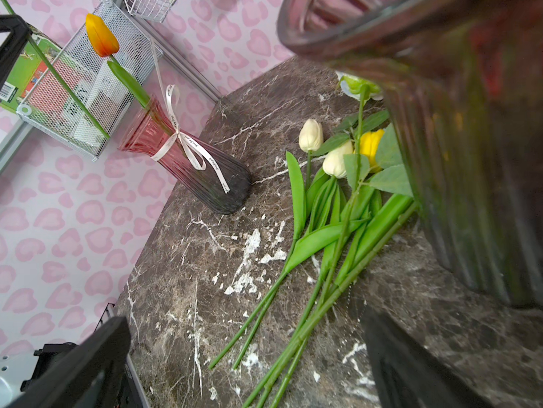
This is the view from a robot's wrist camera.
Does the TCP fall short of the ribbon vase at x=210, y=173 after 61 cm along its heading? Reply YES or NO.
NO.
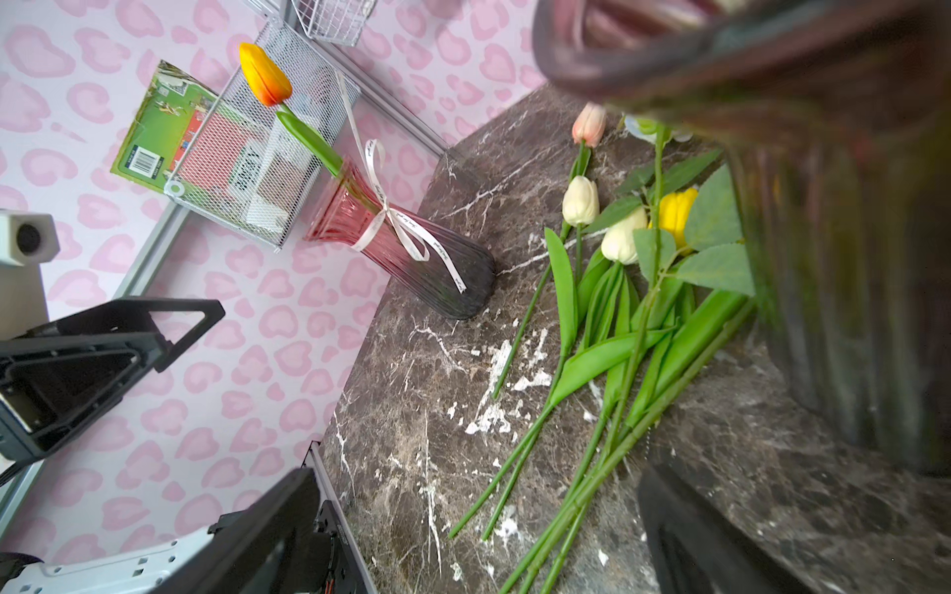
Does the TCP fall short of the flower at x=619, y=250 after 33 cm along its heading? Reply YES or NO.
NO.
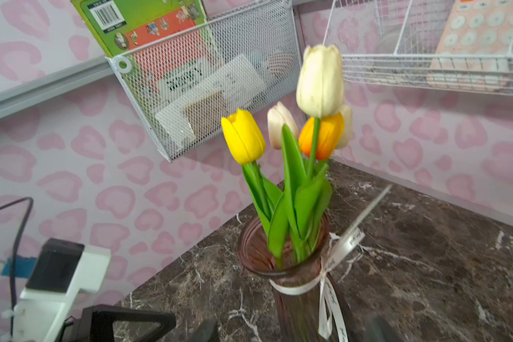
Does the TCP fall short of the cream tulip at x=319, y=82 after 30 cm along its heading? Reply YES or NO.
NO.
